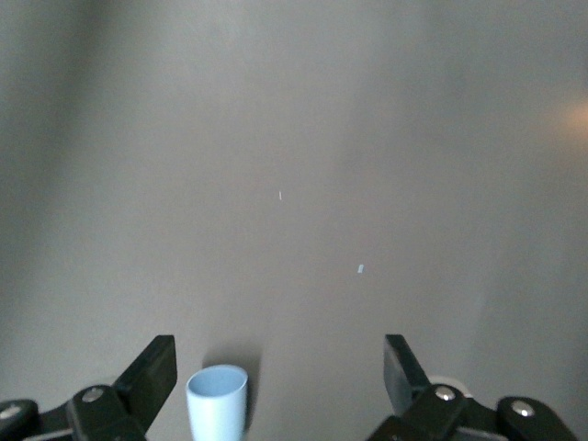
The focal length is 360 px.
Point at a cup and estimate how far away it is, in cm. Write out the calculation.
Position in the image: (218, 404)
Endpoints: (186, 402), (247, 402)
Size in the image = 247 − 186 = 61 px
Actual size ≈ 8.1 cm
Depth = focal length × actual size / size in the image = 360 × 8.1 / 61 = 47.8 cm
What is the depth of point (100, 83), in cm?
48.2
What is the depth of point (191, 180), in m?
0.50
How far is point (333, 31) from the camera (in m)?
0.51
